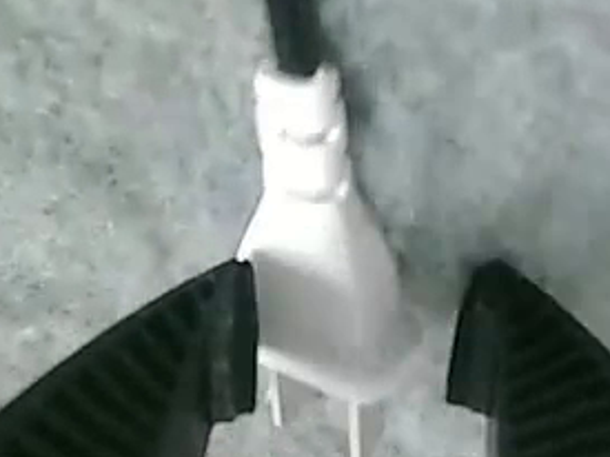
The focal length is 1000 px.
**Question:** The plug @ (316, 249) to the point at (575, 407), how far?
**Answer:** 36 millimeters

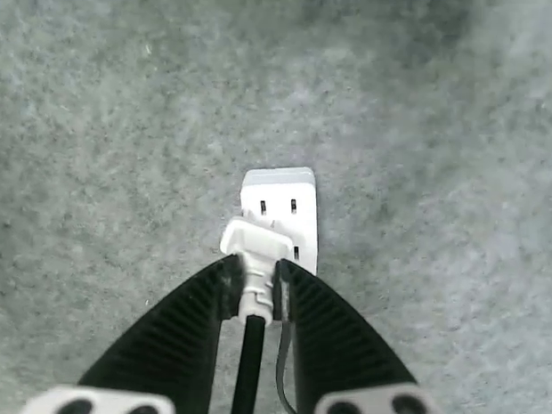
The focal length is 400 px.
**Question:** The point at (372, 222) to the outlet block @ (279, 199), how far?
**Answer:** 52 millimeters

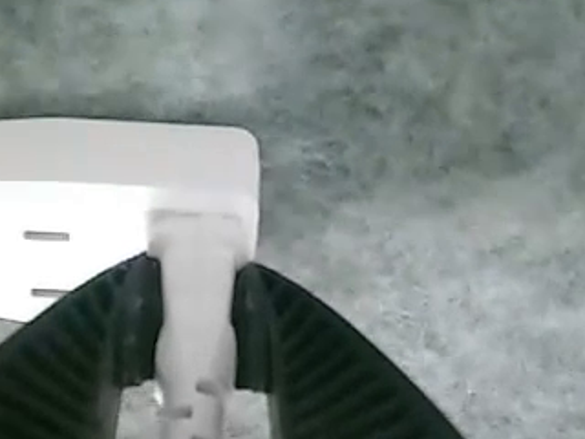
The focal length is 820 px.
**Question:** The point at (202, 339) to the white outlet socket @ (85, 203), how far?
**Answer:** 28 millimeters

